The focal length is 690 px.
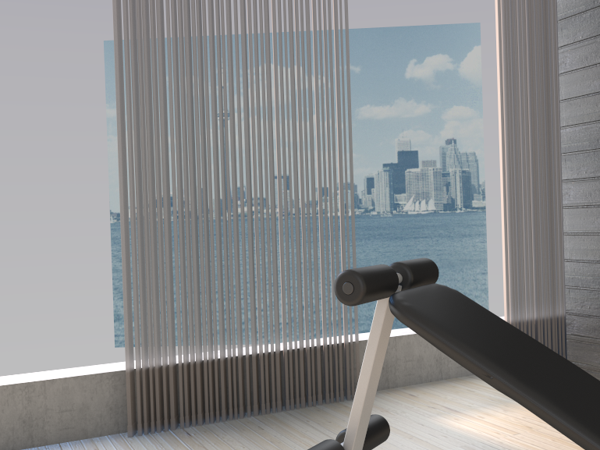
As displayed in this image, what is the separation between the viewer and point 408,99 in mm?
32239

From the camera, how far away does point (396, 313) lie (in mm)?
1521

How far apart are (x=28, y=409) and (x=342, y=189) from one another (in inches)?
64.6

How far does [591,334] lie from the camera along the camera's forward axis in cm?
314

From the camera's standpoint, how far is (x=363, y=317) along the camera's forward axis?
32.4 m

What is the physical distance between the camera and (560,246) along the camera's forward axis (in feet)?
12.8

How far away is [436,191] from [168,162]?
30073mm

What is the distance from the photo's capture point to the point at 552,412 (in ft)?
4.39

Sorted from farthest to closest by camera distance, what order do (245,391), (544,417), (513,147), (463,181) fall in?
(463,181)
(513,147)
(245,391)
(544,417)

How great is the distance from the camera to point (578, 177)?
125 inches

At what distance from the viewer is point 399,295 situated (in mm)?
1563

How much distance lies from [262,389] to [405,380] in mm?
827

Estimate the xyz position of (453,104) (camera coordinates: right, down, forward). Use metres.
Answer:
(7.15, -5.62, 32.08)

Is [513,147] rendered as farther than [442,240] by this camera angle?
No

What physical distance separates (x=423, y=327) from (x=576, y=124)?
6.90 ft

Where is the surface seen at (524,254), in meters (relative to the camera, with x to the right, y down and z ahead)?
(1.24, 0.16, 3.81)

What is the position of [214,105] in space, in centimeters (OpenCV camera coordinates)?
(-37, -52, 301)

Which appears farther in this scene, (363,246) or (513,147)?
(363,246)

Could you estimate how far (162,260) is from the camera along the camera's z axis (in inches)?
115

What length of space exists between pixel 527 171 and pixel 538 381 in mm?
2564

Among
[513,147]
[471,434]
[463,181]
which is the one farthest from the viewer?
[463,181]

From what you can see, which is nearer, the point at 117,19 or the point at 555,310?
the point at 117,19

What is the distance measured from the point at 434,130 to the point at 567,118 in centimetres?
2962
